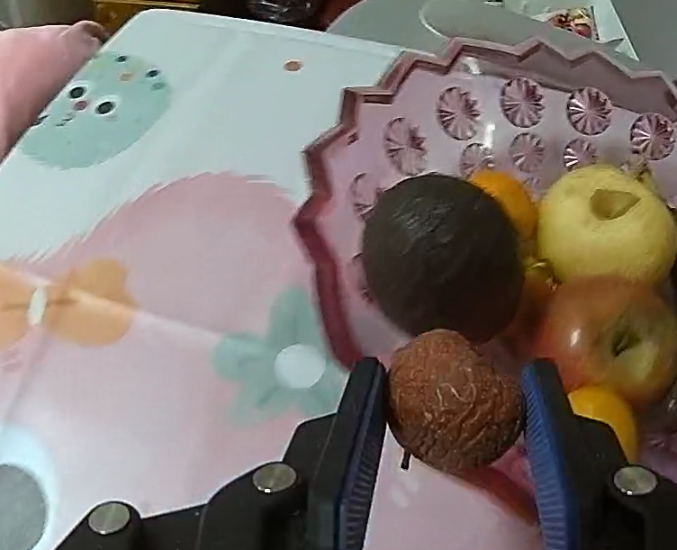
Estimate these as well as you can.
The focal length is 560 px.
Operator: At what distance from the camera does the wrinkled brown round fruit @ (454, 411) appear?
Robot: That's 108 millimeters.
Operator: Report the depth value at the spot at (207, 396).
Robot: 234 millimeters from the camera.
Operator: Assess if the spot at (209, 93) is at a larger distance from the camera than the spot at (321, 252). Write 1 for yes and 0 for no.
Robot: 1
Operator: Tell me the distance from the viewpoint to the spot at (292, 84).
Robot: Maybe 359 millimeters.
